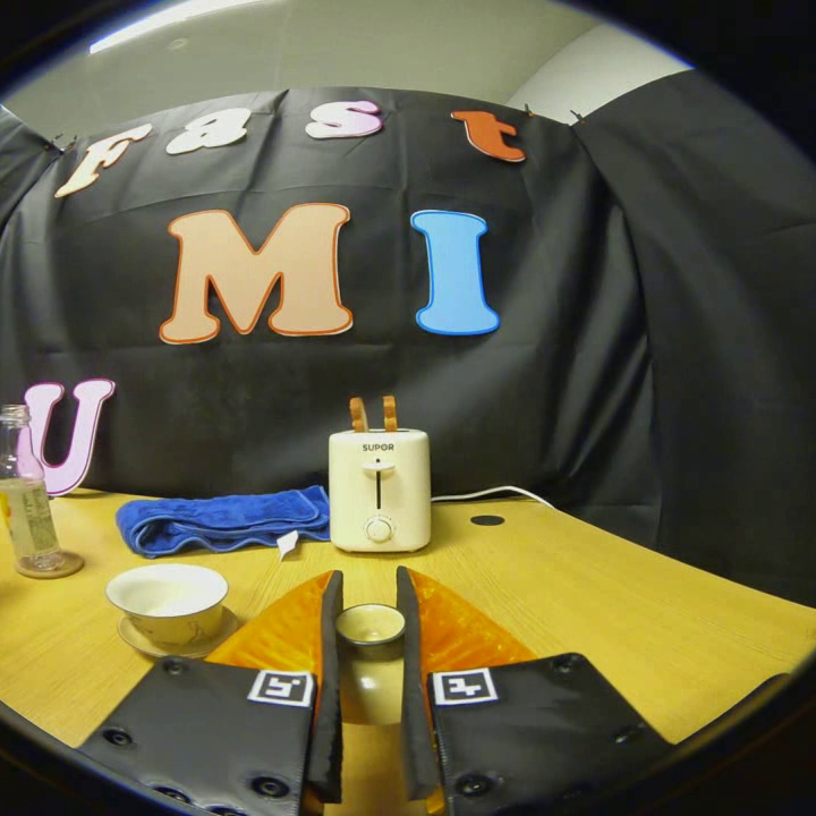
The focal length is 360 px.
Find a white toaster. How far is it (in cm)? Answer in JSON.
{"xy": [380, 494], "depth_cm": 48.0}
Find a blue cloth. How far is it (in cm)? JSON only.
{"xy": [223, 523], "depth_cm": 52.1}
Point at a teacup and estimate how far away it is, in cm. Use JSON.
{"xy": [169, 596], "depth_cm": 23.2}
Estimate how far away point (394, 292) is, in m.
0.754
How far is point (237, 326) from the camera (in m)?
0.719
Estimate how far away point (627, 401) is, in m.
0.723
